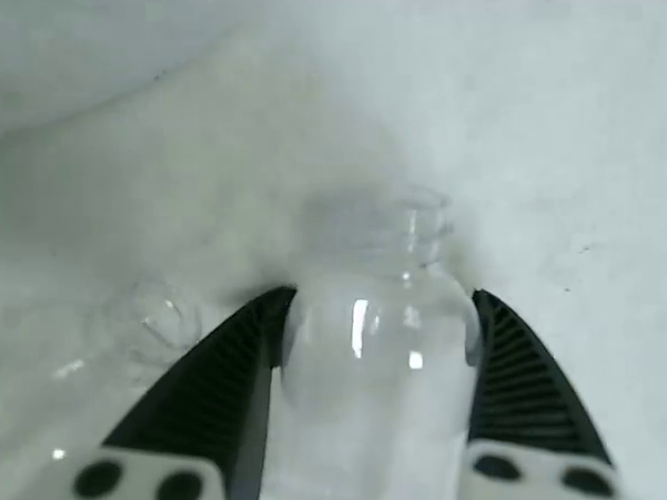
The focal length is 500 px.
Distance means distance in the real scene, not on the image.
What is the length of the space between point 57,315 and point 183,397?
0.169 feet

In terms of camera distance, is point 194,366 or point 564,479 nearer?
point 564,479

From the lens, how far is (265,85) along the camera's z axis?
114 millimetres

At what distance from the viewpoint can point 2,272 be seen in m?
0.126

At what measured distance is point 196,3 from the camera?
10.8 cm

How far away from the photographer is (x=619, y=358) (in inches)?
5.49

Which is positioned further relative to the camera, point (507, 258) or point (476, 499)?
point (507, 258)

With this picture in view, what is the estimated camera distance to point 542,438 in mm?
87

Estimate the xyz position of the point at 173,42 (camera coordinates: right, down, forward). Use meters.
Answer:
(-0.035, -0.045, 0.110)

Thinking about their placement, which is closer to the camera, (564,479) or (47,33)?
(564,479)

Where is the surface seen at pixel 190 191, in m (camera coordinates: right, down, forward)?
(-0.035, -0.014, 0.123)

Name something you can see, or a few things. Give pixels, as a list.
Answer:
- clear bottle (375, 351)

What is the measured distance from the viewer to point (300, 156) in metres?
0.120

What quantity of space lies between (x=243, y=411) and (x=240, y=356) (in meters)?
0.015

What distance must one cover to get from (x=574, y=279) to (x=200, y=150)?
10.1 centimetres

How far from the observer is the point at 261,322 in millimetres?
121

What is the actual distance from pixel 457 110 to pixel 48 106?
93 mm

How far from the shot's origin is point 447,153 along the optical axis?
4.72 inches
